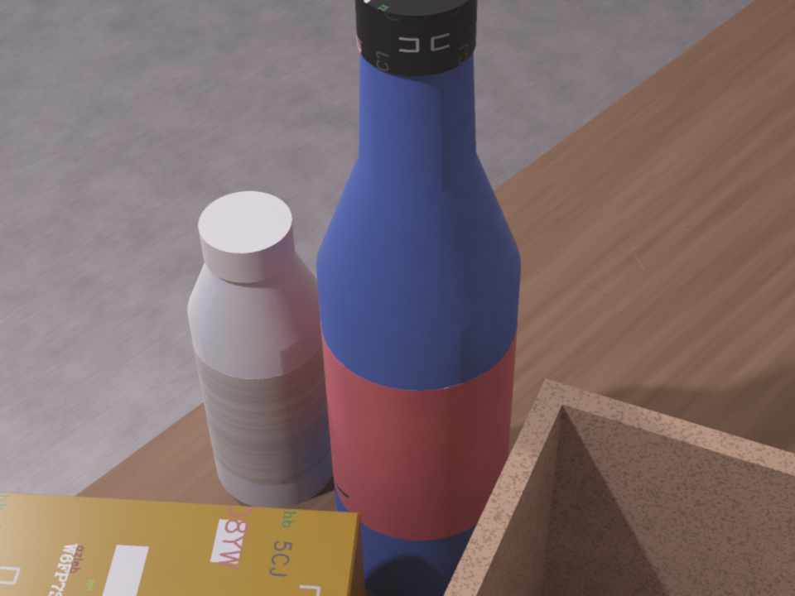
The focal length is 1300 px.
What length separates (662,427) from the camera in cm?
35.7

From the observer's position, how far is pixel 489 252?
1.174ft

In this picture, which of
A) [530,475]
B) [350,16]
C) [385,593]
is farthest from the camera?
[350,16]

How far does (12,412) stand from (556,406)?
1198mm

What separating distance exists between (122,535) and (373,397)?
0.300 feet

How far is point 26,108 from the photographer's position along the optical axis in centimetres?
186.5

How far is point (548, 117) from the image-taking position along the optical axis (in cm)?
182.7

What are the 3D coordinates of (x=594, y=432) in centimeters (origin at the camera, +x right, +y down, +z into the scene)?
(5.6, 3.8, 36.6)

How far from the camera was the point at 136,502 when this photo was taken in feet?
1.343

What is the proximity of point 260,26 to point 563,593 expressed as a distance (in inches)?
66.18

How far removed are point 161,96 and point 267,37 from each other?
205mm

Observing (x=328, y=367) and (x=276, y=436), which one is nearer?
(x=328, y=367)

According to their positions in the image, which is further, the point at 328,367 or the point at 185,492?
the point at 185,492

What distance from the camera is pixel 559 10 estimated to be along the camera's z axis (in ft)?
6.635

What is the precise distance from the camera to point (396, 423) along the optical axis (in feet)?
1.268

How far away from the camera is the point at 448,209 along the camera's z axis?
34.4 cm

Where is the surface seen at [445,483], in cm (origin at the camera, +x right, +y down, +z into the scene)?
(1.5, 5.8, 40.7)
